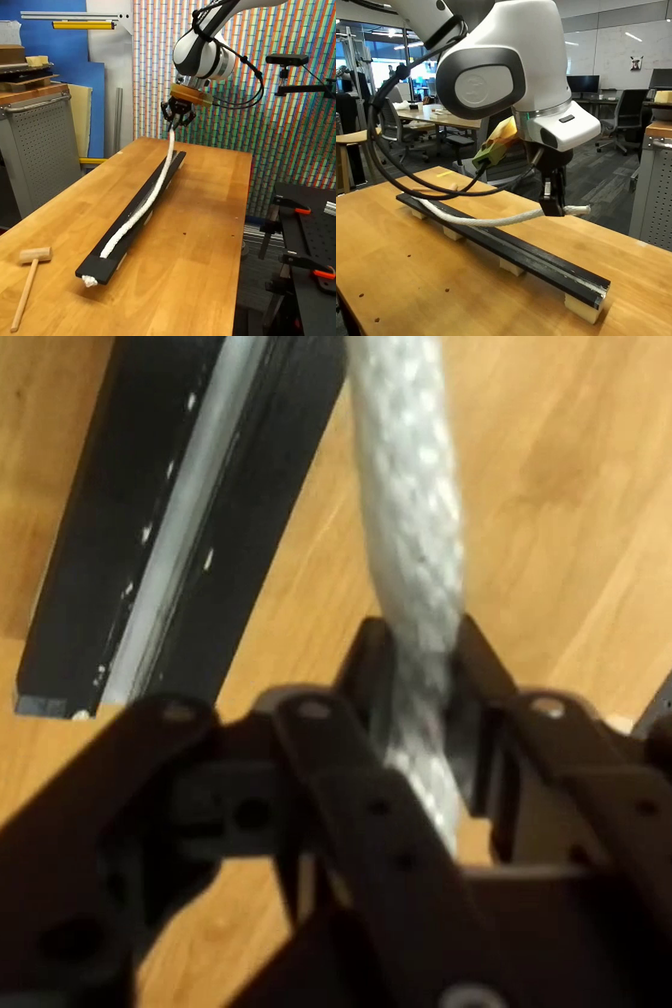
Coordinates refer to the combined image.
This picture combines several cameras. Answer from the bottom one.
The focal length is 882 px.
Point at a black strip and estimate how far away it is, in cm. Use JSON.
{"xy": [150, 384], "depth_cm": 24.8}
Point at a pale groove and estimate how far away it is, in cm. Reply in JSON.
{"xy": [200, 468], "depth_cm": 26.5}
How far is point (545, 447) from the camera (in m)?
0.366
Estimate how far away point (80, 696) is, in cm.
29.0
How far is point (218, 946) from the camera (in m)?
0.112
